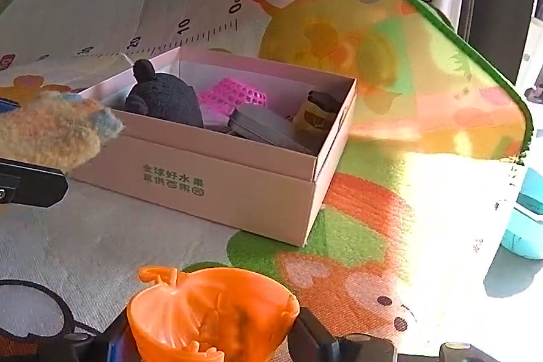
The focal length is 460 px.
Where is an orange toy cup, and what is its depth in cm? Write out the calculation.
Position in the image: (203, 329)
Edge pixels: (132, 331), (287, 332)
Span in pixels = sqrt((287 - 132)^2 + (332 - 331)^2) = 155 px
Actual span: about 4.2 cm
Distance from the camera = focal length * actual span / span in pixels = 460 * 4.2 / 155 = 12.5 cm
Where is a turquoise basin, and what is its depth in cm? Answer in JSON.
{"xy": [533, 227], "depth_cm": 105.2}
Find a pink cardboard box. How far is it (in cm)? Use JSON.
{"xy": [227, 180], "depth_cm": 30.2}
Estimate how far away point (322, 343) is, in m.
0.10
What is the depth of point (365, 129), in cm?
46.2
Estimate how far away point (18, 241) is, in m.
0.30
